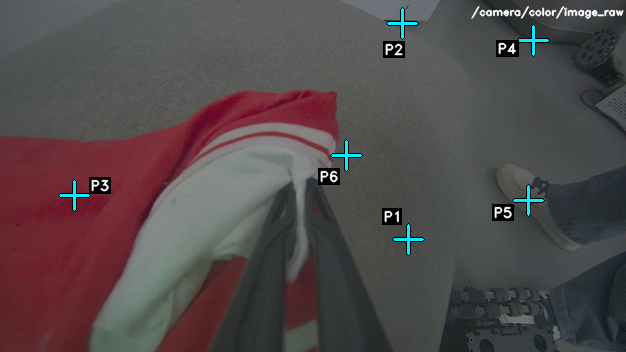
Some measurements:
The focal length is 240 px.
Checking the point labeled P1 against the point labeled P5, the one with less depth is the point labeled P1.
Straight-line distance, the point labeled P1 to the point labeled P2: one hundred nine centimetres.
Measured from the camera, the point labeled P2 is ninety-nine centimetres away.
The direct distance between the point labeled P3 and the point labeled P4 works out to one hundred sixty-five centimetres.
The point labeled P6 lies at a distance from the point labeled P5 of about sixty-three centimetres.
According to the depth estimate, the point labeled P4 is one hundred seven centimetres from the camera.
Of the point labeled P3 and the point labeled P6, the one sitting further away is the point labeled P6.
